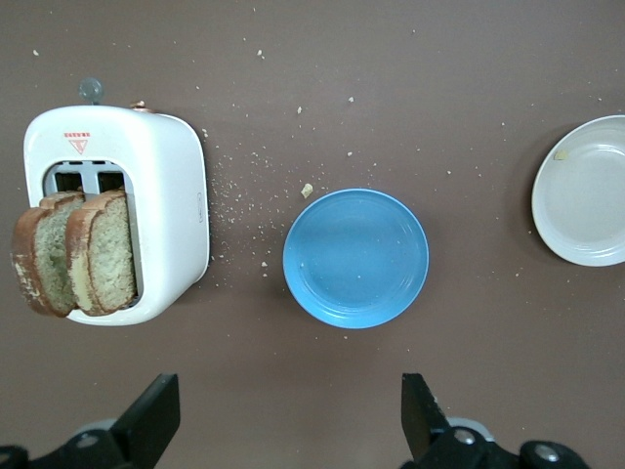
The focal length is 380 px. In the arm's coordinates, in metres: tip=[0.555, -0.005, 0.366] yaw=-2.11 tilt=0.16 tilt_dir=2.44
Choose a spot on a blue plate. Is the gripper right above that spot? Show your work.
Blue plate: pixel (356, 258)
Going straight down, the gripper lands at: (314, 218)
Offset right in the image ≈ 0.058 m
Offset up in the image ≈ -0.058 m
Image right, in the arm's axes = (cos(yaw), sin(yaw)) = (cos(-2.11), sin(-2.11)) = (-0.513, -0.858)
Image up, in the arm's axes = (-sin(yaw), cos(yaw)) = (0.858, -0.513)
Move = offset right · image right + offset up · image up = 0.058 · (-0.513, -0.858) + (-0.058) · (0.858, -0.513) = (-0.080, -0.020) m
Target = tip + move = (0.555, -0.005) + (-0.080, -0.020) = (0.475, -0.025) m
Length of the move = √((-0.080)² + (-0.020)²) = 0.082 m
Lined up (within 0.02 m)? 0.082 ≥ 0.02, so no
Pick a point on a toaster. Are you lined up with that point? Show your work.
Toaster: pixel (96, 149)
Going straight down, the gripper lands at: (314, 218)
Offset right in the image ≈ -0.198 m
Offset up in the image ≈ 0.099 m
Image right, in the arm's axes = (cos(yaw), sin(yaw)) = (cos(-2.11), sin(-2.11)) = (-0.513, -0.858)
Image up, in the arm's axes = (-sin(yaw), cos(yaw)) = (0.858, -0.513)
Move = offset right · image right + offset up · image up = -0.198 · (-0.513, -0.858) + 0.099 · (0.858, -0.513) = (0.187, 0.119) m
Target = tip + move = (0.555, -0.005) + (0.187, 0.119) = (0.742, 0.114) m
Length of the move = √(0.187² + 0.119²) = 0.222 m
Lined up (within 0.02 m)? 0.222 ≥ 0.02, so no
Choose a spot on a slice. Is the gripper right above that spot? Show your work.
Slice: pixel (37, 249)
Going straight down, the gripper lands at: (314, 218)
Offset right in the image ≈ -0.223 m
Offset up in the image ≈ 0.019 m, ignoring height (the point only appears below the landing spot because of the viewpoint)
Image right, in the arm's axes = (cos(yaw), sin(yaw)) = (cos(-2.11), sin(-2.11)) = (-0.513, -0.858)
Image up, in the arm's axes = (-sin(yaw), cos(yaw)) = (0.858, -0.513)
Move = offset right · image right + offset up · image up = -0.223 · (-0.513, -0.858) + 0.019 · (0.858, -0.513) = (0.131, 0.182) m
Target = tip + move = (0.555, -0.005) + (0.131, 0.182) = (0.686, 0.177) m
Length of the move = √(0.131² + 0.182²) = 0.224 m
Lined up (within 0.02 m)? 0.224 ≥ 0.02, so no
